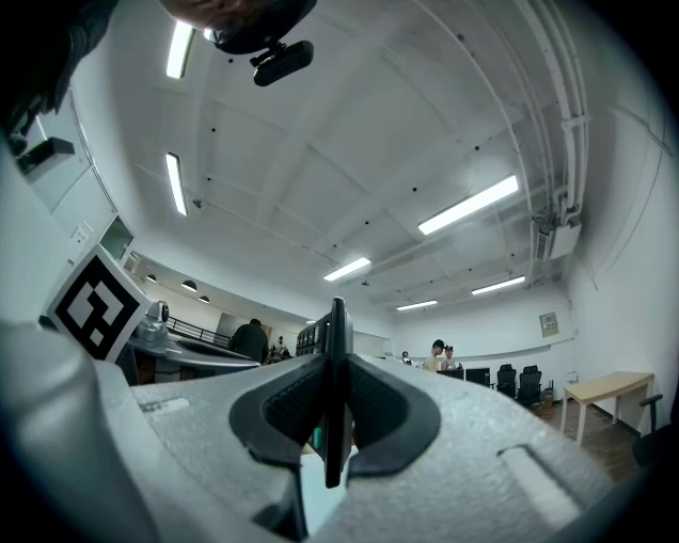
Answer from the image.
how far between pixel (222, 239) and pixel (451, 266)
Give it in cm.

From pixel (222, 239) to pixel (451, 266) it is 529 centimetres.

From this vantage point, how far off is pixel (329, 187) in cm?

Looking through the camera, pixel (329, 187) is about 236 centimetres away.

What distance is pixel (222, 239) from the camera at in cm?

The distance between the lens and pixel (222, 239) is 322 centimetres.

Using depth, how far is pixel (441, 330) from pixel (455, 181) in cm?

Taking depth into account, pixel (441, 330) and pixel (455, 181) are 429 centimetres apart.

